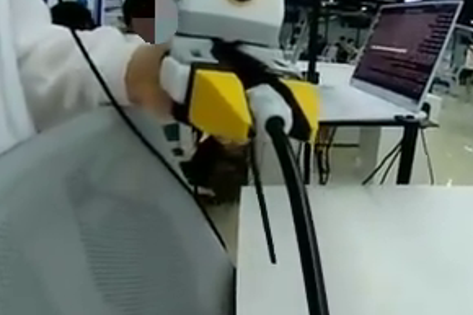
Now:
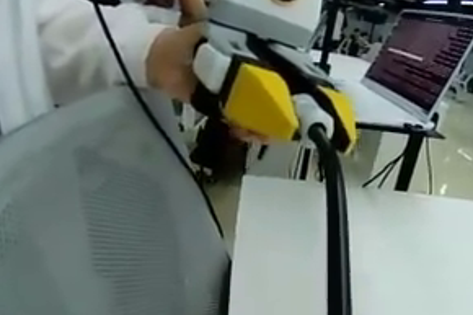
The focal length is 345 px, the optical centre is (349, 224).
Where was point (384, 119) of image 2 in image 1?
[374, 115]
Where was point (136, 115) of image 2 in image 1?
[122, 132]
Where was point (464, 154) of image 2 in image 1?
[465, 147]
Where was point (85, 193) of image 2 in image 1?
[78, 209]
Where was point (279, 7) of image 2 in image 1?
[239, 7]
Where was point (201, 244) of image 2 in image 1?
[203, 254]
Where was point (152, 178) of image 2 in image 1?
[145, 192]
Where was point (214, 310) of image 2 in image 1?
out of view
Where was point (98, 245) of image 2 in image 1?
[95, 259]
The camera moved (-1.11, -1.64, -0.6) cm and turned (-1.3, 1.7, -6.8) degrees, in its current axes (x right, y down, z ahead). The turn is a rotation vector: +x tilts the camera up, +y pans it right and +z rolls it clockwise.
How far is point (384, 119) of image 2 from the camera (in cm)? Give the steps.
Same point in image 1: (374, 115)
Lens distortion: small
Corrected for the turn = (374, 115) rotated by (1.3, -1.7, 6.8) degrees = (377, 110)
Parallax in y = 110 − 119 = -9 px, too small to triangulate
Estimated depth ≈ 60.8 cm
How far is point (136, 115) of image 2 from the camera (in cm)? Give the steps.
Same point in image 1: (122, 132)
Lens distortion: too large to triangulate
Estimated depth ≈ 26.6 cm
